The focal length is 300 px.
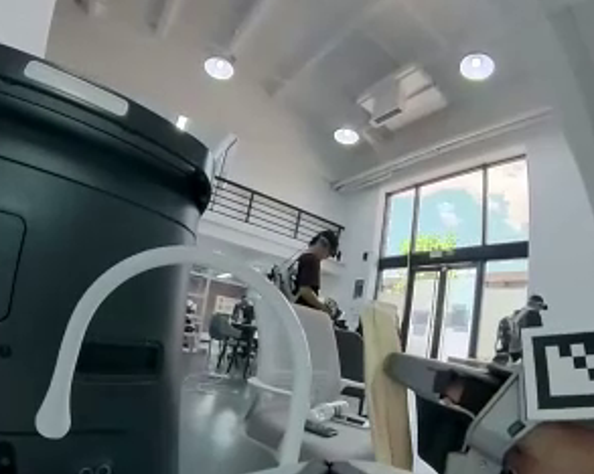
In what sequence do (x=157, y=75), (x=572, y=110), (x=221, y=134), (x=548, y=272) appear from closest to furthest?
(x=572, y=110) → (x=548, y=272) → (x=157, y=75) → (x=221, y=134)

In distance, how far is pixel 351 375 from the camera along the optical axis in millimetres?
1573

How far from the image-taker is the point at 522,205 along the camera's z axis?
14.153ft

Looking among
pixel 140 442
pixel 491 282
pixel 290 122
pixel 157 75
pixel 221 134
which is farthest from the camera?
pixel 290 122

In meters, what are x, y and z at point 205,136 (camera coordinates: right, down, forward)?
(-1.687, -1.898, 5.759)

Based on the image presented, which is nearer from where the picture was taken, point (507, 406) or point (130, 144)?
point (507, 406)

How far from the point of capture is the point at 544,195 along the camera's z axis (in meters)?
3.812

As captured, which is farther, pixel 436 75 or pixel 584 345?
pixel 436 75

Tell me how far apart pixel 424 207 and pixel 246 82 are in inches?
165.51

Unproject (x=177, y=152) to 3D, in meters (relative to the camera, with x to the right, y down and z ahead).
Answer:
(-0.161, -0.117, 0.415)

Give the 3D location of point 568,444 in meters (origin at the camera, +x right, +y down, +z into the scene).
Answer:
(0.170, 0.120, 0.119)

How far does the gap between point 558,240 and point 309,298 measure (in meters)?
3.829

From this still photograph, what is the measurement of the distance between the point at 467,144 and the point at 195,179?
5.793m

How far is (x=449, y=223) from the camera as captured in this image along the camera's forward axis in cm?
536.7

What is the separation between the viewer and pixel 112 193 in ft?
1.294

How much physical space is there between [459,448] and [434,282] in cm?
562.8

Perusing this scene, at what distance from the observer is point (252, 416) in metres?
0.980

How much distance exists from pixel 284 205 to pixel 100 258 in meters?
6.097

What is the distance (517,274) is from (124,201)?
5.262 meters

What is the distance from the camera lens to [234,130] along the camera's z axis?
5878 mm

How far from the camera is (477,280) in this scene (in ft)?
15.090

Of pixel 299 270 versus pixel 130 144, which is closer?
pixel 130 144

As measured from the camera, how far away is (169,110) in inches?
206.69
